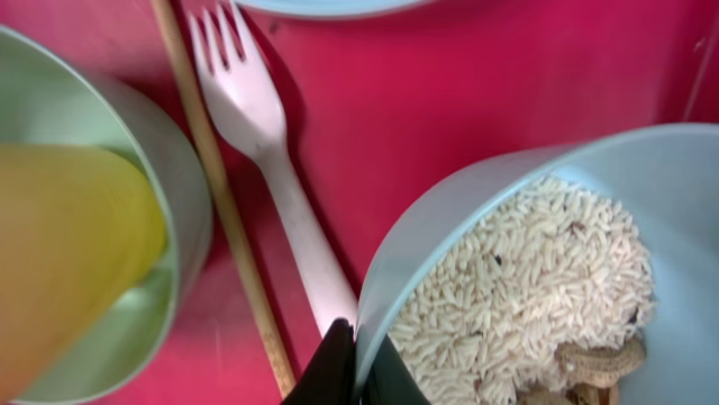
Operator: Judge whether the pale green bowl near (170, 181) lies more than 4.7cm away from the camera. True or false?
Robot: True
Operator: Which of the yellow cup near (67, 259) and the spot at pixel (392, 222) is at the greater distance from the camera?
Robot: It's the spot at pixel (392, 222).
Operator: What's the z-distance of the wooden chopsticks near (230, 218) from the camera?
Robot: Its depth is about 14.2cm.
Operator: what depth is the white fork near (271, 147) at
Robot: 13.1cm.
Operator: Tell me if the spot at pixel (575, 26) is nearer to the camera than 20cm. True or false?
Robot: True
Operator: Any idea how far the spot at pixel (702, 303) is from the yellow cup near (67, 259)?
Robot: Straight line: 18.3cm.
